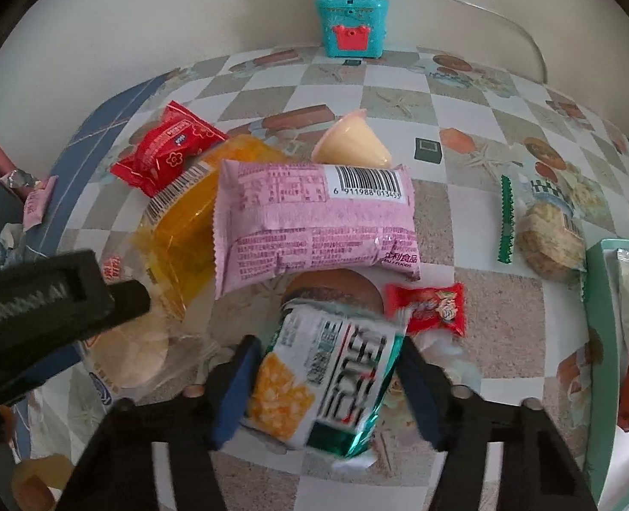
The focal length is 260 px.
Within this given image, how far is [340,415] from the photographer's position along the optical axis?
8.3 cm

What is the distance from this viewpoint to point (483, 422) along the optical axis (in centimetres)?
5.3

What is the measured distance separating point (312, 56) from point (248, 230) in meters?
0.294

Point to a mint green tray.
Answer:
[599,332]

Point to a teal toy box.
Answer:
(350, 24)

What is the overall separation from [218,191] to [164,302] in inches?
2.52

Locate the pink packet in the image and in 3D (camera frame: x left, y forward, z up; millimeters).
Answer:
(316, 221), at (-1, 102, 13)

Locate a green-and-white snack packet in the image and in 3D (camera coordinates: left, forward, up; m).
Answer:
(327, 375), at (-0.005, 0.090, -0.044)

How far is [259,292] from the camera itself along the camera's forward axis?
13.9cm

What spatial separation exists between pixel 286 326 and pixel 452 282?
90 mm

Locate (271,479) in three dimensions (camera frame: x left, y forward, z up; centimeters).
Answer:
(2.3, 9.5, -11.2)

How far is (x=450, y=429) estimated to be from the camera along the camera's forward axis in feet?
0.189

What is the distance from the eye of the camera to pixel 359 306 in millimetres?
129

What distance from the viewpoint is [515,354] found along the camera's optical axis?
0.104 meters

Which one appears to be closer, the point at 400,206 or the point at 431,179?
the point at 400,206

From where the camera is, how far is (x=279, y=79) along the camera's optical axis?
0.786ft

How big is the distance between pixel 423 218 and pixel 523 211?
0.081 m

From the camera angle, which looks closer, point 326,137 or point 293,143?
point 326,137

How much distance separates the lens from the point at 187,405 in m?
0.067

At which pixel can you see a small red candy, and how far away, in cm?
(427, 309), 11.3 cm

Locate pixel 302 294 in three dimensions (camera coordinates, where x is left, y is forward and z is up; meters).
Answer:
(0.006, 0.136, -0.020)

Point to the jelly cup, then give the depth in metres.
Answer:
[353,142], 0.137 metres

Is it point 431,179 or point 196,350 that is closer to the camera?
point 196,350
